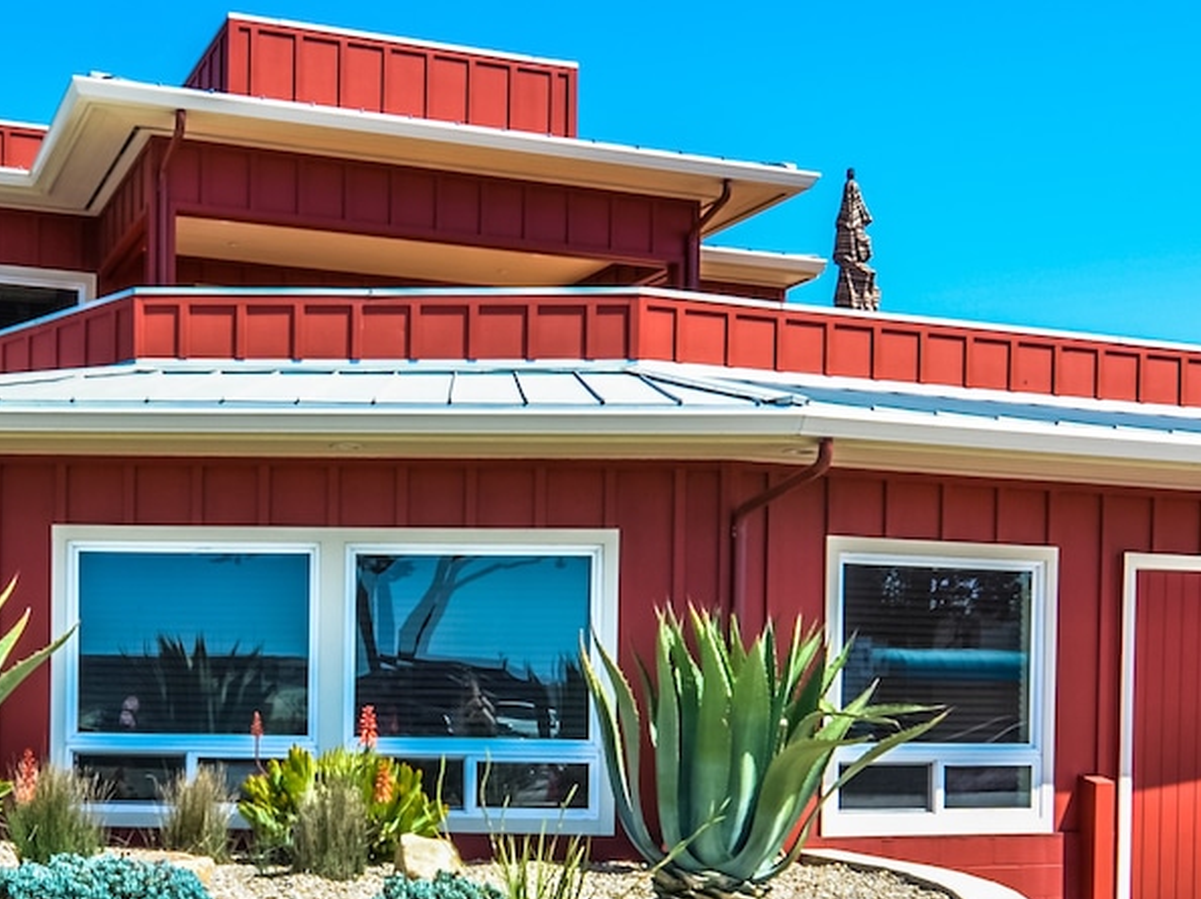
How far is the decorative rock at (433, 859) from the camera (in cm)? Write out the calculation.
Edges: (396, 857), (460, 857)
True size ≈ 32.0 cm
Size in pixels = 460 - 396 = 64 px
Focal length ≈ 1660 px
Depth = focal length × true size / size in pixels = 1660 × 32.0 / 64 = 830.0 cm
